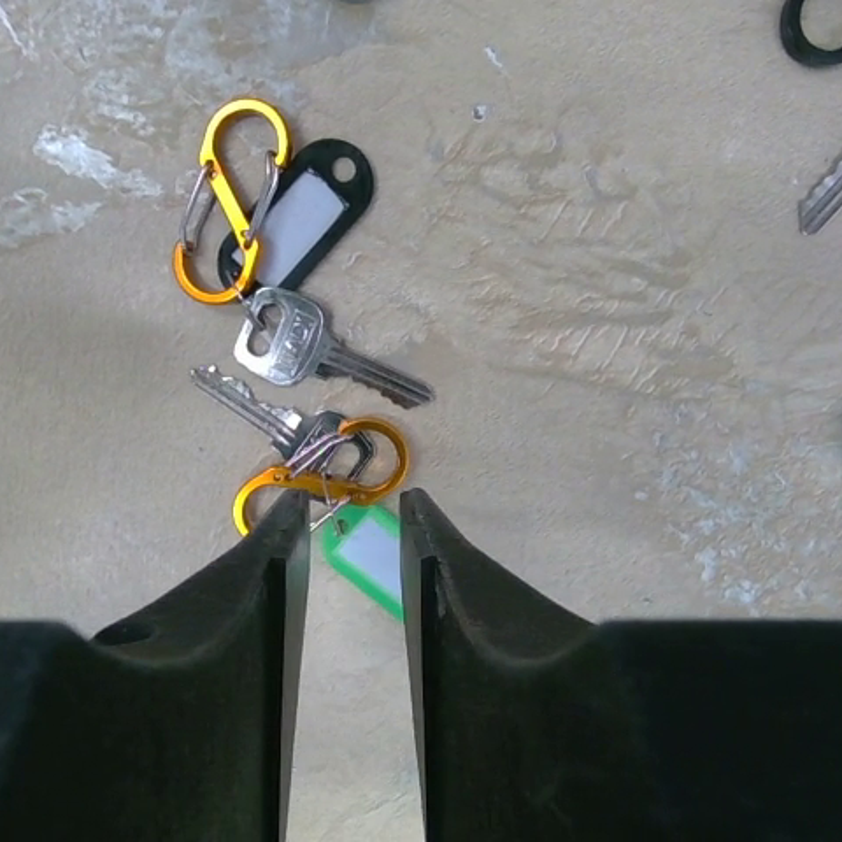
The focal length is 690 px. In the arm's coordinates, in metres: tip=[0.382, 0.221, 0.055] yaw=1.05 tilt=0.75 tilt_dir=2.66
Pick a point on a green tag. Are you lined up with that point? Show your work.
Green tag: pixel (365, 553)
Spot straight below the gripper: (360, 466)
Gap right in the picture ~ 0.001 m
Gap up in the picture ~ -0.025 m
Picture right, in the arm's axes = (cos(yaw), sin(yaw)) = (cos(1.05), sin(1.05)) = (0.498, 0.867)
Picture up, in the arm's axes = (-sin(yaw), cos(yaw)) = (-0.867, 0.498)
Move = gap right * picture right + gap up * picture up = 0.001 * (0.498, 0.867) + (-0.025) * (-0.867, 0.498) = (0.022, -0.012) m
Target = tip + move = (0.382, 0.221) + (0.022, -0.012) = (0.404, 0.209) m
Distance to move = sqrt(0.022**2 + (-0.012)**2) = 0.025 m
Lined up (within 0.02 m)? 0.025 >= 0.02, so no
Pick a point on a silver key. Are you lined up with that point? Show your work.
Silver key: pixel (302, 351)
Spot straight below the gripper: (360, 466)
Gap right in the picture ~ -0.015 m
Gap up in the picture ~ 0.032 m
Picture right, in the arm's axes = (cos(yaw), sin(yaw)) = (cos(1.05), sin(1.05)) = (0.498, 0.867)
Picture up, in the arm's axes = (-sin(yaw), cos(yaw)) = (-0.867, 0.498)
Move = gap right * picture right + gap up * picture up = -0.015 * (0.498, 0.867) + 0.032 * (-0.867, 0.498) = (-0.035, 0.003) m
Target = tip + move = (0.382, 0.221) + (-0.035, 0.003) = (0.347, 0.224) m
Distance to move = sqrt((-0.035)**2 + 0.003**2) = 0.035 m
Lined up (within 0.02 m)? 0.035 >= 0.02, so no
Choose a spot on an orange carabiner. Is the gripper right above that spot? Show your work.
Orange carabiner: pixel (213, 171)
Spot straight below the gripper: (360, 466)
Gap right in the picture ~ -0.036 m
Gap up in the picture ~ 0.077 m
Picture right, in the arm's axes = (cos(yaw), sin(yaw)) = (cos(1.05), sin(1.05)) = (0.498, 0.867)
Picture up, in the arm's axes = (-sin(yaw), cos(yaw)) = (-0.867, 0.498)
Move = gap right * picture right + gap up * picture up = -0.036 * (0.498, 0.867) + 0.077 * (-0.867, 0.498) = (-0.085, 0.007) m
Target = tip + move = (0.382, 0.221) + (-0.085, 0.007) = (0.297, 0.228) m
Distance to move = sqrt((-0.085)**2 + 0.007**2) = 0.085 m
Lined up (within 0.02 m)? 0.085 >= 0.02, so no
